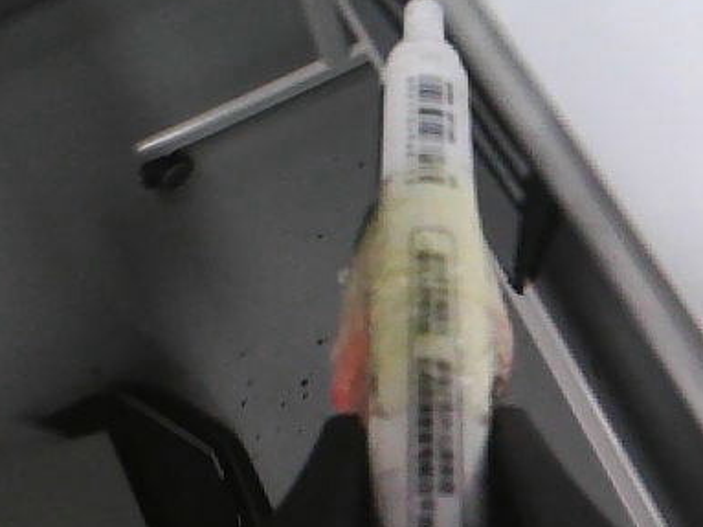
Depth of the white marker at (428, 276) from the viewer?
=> 11.3 cm
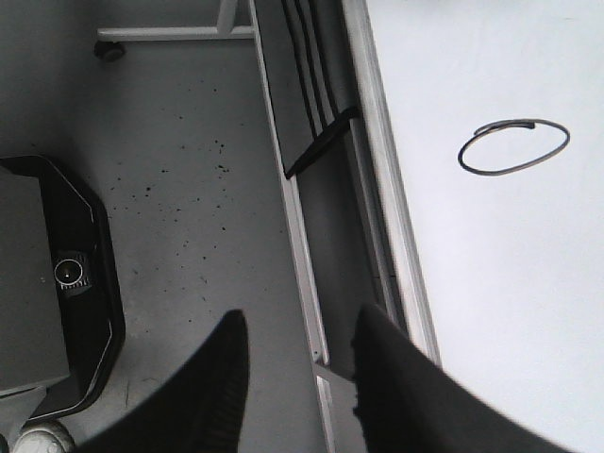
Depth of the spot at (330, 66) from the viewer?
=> 49.3 cm
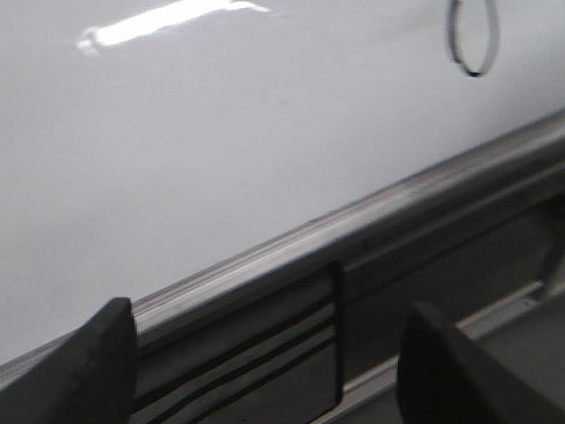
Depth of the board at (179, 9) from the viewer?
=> 28.6 cm
